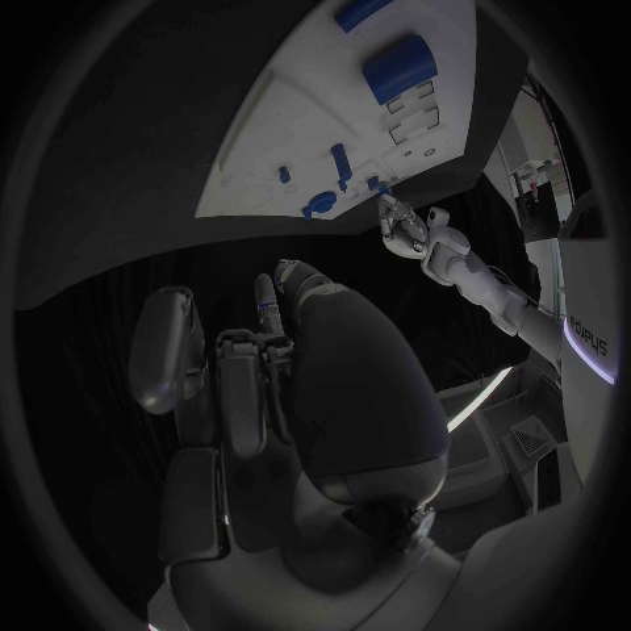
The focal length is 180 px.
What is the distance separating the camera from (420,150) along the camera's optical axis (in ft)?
0.72

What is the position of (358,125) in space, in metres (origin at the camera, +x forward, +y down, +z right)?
(0.163, -0.184, 0.057)

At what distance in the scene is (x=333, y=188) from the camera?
0.30 metres

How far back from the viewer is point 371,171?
27.6cm

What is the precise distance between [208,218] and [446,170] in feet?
1.79

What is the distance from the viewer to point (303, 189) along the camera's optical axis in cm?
28.0

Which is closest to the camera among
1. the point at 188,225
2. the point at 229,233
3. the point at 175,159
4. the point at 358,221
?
the point at 175,159

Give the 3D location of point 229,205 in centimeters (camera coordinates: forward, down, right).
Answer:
(24.4, -14.0, -13.1)

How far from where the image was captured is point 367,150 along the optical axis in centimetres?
21.4

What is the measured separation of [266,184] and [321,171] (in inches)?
3.30

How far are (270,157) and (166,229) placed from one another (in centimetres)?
19.8

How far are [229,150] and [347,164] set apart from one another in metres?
0.13

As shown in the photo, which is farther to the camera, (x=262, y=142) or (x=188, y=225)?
(x=188, y=225)

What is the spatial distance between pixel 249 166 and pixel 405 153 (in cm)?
25.5

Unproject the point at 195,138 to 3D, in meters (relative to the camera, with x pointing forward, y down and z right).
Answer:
(0.116, -0.137, -0.113)

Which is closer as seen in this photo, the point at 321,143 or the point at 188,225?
the point at 321,143

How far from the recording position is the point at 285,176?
0.19 m

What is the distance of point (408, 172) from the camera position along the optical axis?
0.30 m

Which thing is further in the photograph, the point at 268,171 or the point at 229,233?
the point at 229,233

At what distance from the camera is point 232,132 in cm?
12.4

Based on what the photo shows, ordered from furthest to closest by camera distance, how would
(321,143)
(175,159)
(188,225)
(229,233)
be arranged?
(229,233)
(188,225)
(321,143)
(175,159)

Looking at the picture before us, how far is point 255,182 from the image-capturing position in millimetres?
215

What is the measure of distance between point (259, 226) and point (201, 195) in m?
0.18
